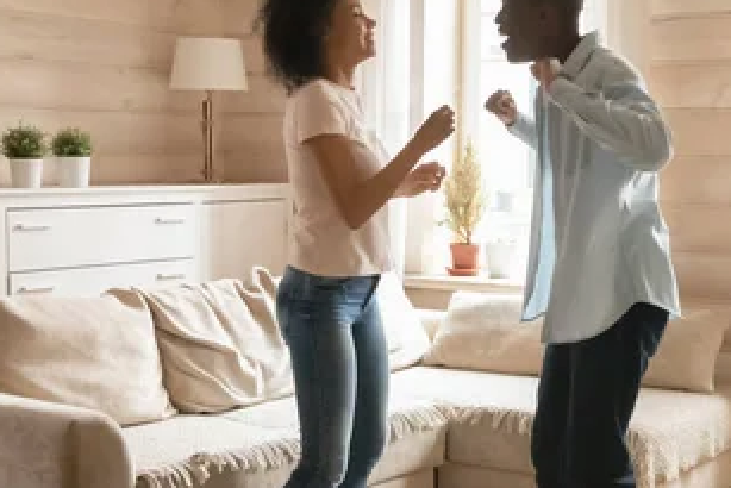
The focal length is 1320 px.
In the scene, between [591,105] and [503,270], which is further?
[503,270]

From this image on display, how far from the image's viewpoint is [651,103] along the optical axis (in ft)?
8.46

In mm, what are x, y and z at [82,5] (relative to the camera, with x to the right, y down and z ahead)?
(-1050, -885, 4993)

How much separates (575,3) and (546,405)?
0.87 meters

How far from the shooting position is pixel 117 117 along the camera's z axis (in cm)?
518

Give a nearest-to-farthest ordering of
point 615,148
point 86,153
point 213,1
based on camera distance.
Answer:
1. point 615,148
2. point 86,153
3. point 213,1

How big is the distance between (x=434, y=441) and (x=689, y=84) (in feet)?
5.15

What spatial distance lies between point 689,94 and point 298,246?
6.87 feet

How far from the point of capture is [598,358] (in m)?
2.62

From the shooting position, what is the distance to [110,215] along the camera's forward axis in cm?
453

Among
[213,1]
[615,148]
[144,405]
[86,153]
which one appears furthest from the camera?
[213,1]

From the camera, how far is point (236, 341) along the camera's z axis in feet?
12.3

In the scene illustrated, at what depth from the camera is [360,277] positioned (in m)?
2.81

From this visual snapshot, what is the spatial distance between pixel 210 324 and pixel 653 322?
1.49m

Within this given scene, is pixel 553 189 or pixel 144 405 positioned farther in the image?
pixel 144 405

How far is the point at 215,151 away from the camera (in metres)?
5.63

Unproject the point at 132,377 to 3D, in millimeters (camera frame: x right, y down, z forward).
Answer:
(-599, 344, 3433)

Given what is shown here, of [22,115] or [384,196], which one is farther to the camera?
[22,115]

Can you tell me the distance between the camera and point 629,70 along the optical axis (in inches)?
104

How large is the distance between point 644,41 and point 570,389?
1.93m

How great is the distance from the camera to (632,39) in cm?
433

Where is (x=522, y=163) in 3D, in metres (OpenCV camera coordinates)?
(0.61, -0.31, 5.05)

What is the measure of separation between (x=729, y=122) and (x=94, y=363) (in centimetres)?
224
